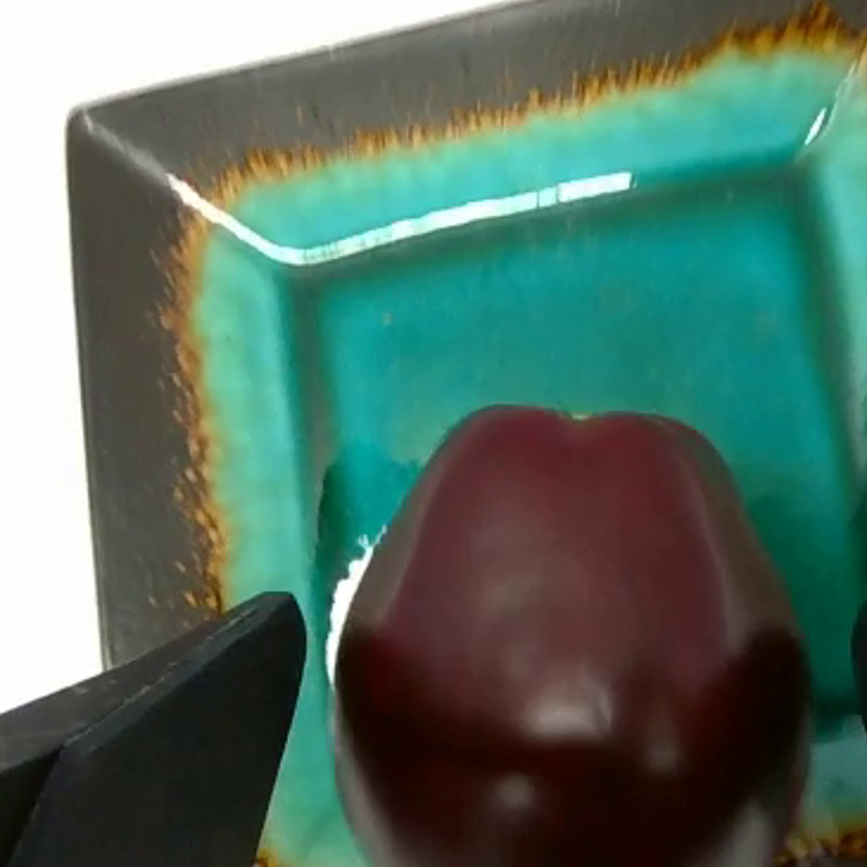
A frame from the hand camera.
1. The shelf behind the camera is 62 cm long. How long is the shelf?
The shelf is 62 cm long.
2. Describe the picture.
A shiny dark maroon object that looks like a fruit sits on a square teal dish with a dark rim, with black gripper fingers at the sides.
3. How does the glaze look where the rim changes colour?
streaky, speckled amber-brown
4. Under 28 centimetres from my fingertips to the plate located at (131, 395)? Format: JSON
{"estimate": true}
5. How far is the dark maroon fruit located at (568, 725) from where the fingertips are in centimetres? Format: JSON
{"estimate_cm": 3.3}
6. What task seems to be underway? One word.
Grasping
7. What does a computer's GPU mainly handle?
graphics processing
